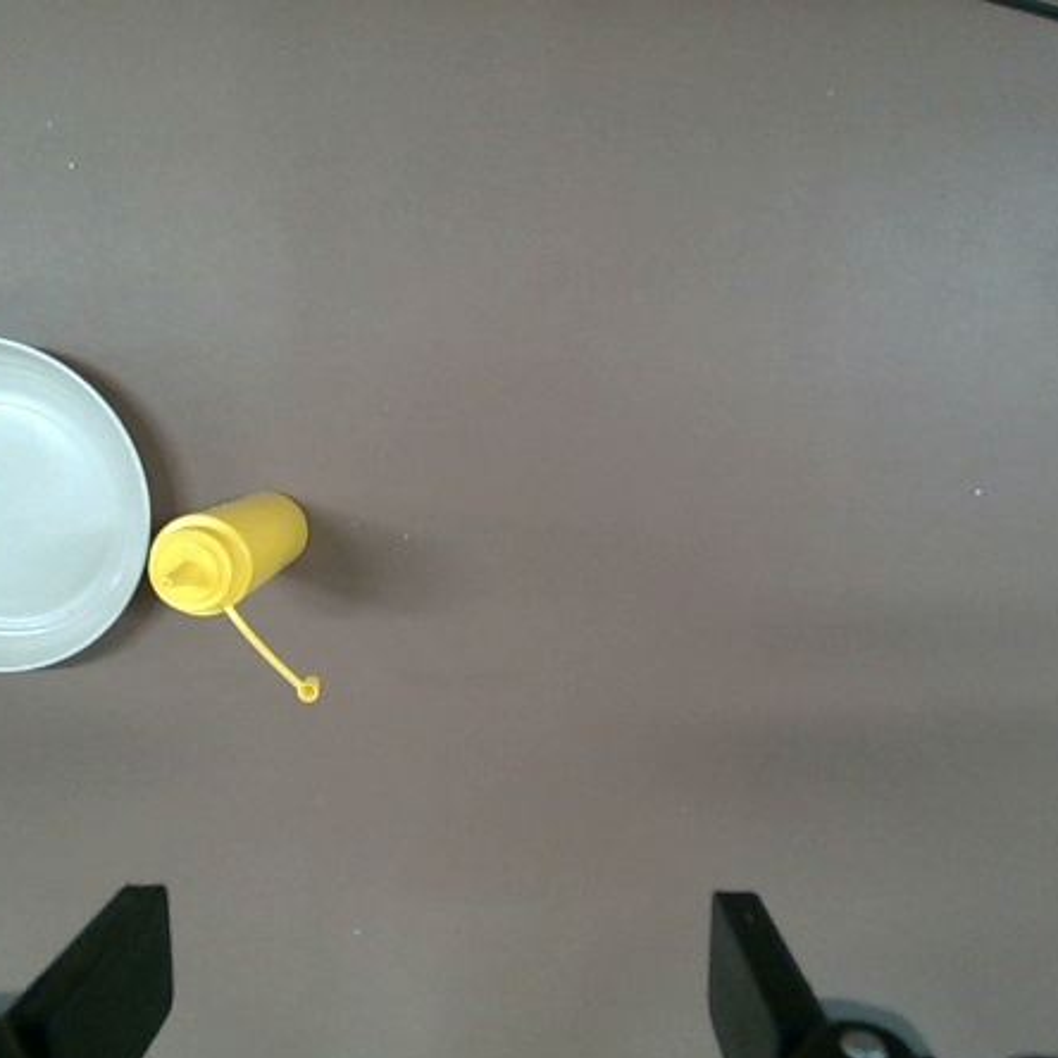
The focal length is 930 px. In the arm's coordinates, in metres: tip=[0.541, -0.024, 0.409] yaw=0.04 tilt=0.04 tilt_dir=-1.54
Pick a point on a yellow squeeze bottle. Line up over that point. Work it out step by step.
Yellow squeeze bottle: pixel (208, 558)
Where the gripper would land: (484, 566)
Offset right in the picture ~ -0.121 m
Offset up in the picture ~ 0.029 m
Picture right, in the arm's axes = (cos(yaw), sin(yaw)) = (cos(0.04), sin(0.04)) = (0.999, 0.040)
Picture up, in the arm's axes = (-sin(yaw), cos(yaw)) = (-0.040, 0.999)
Move = offset right * picture right + offset up * picture up = -0.121 * (0.999, 0.040) + 0.029 * (-0.040, 0.999) = (-0.122, 0.024) m
New position = tip + move = (0.541, -0.024) + (-0.122, 0.024) = (0.419, 0.000) m
Distance to move = sqrt((-0.122)**2 + 0.024**2) = 0.124 m
Lined up to begin with (within 0.02 m)? 0.124 >= 0.02, so no
